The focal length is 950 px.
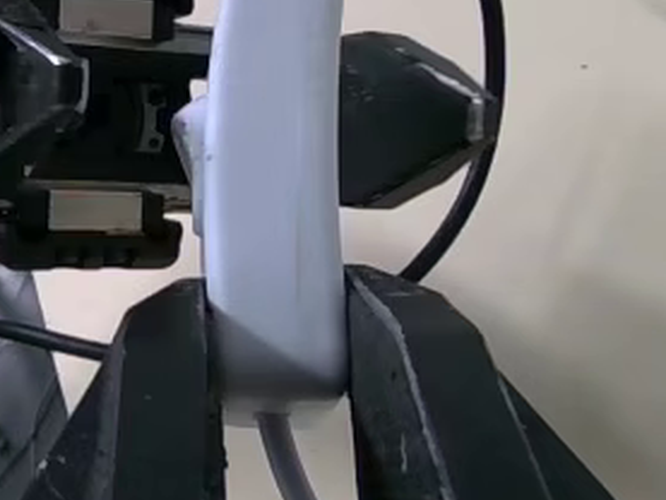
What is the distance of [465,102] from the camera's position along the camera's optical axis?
14.2cm

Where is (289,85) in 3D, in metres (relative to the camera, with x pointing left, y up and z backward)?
(0.005, 0.017, -0.098)

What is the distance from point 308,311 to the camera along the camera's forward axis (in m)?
0.090

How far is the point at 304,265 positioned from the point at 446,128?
0.060 meters

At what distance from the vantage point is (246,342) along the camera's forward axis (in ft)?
0.291

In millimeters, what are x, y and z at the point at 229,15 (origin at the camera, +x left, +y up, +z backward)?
(11, 25, -100)

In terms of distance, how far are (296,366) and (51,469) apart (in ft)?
0.089

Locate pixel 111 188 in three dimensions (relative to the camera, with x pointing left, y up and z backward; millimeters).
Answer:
(47, 13, -197)

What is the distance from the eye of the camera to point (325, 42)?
101mm

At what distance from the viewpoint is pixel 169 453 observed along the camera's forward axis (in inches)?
2.60

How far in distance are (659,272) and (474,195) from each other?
2.22 inches

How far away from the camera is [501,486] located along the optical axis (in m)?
0.067

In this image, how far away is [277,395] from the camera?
0.089 metres

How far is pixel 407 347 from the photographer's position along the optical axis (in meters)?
0.078

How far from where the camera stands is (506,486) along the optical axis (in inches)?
2.65
